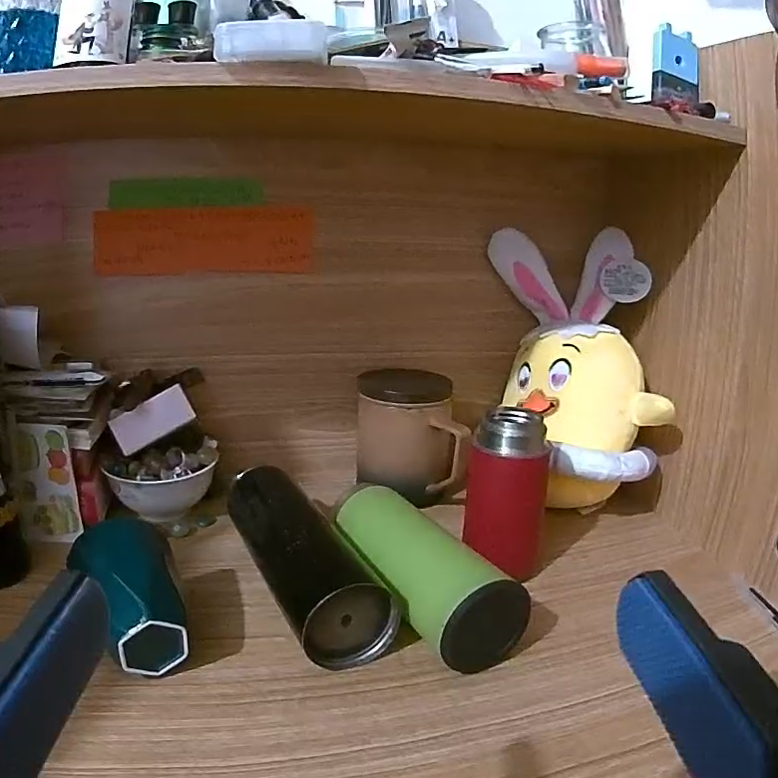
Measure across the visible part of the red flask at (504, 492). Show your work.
True size ≈ 5.7 cm
Edges: (467, 489), (544, 496)
Size in the image = √((544 - 467)² + (496 - 489)²) = 77 px
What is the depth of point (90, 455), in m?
0.480
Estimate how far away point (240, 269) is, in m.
0.571
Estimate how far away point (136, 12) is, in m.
0.378
